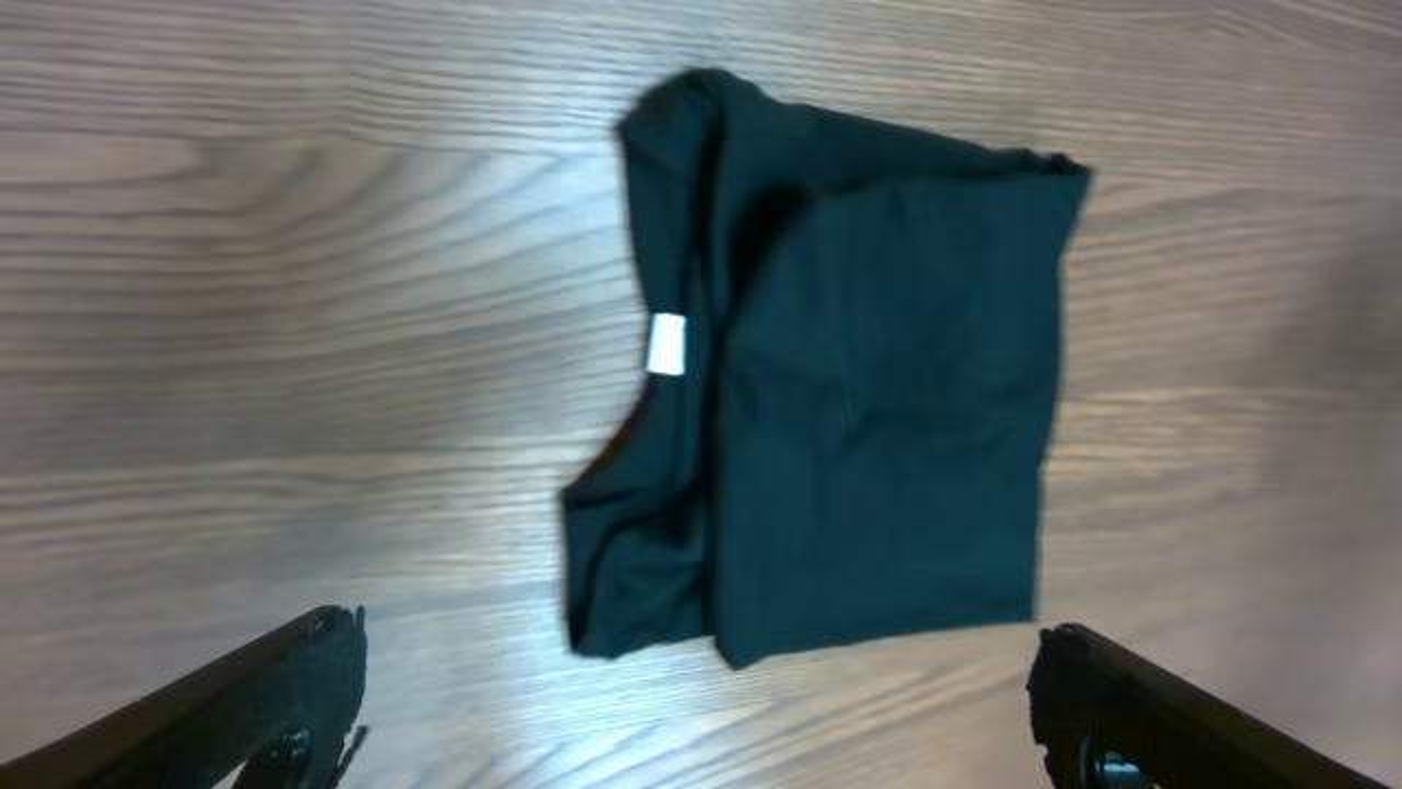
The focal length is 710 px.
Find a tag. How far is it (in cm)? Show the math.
Location: (669, 325)
Edge pixels: (665, 314), (665, 373)
Span in the image = 373 - 314 = 59 px
Actual span: about 2.6 cm
Distance from the camera = focal length * actual span / span in the image = 710 * 2.6 / 59 = 31.3 cm
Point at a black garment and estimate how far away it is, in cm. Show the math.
Location: (805, 511)
Edge pixels: (786, 651), (854, 116)
Span in the image = sqrt((854 - 786)^2 + (651 - 116)^2) = 539 px
Actual span: about 25.3 cm
Distance from the camera = focal length * actual span / span in the image = 710 * 25.3 / 539 = 33.3 cm
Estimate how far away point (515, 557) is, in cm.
33.1
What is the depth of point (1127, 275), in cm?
40.3
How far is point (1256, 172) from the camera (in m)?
0.414
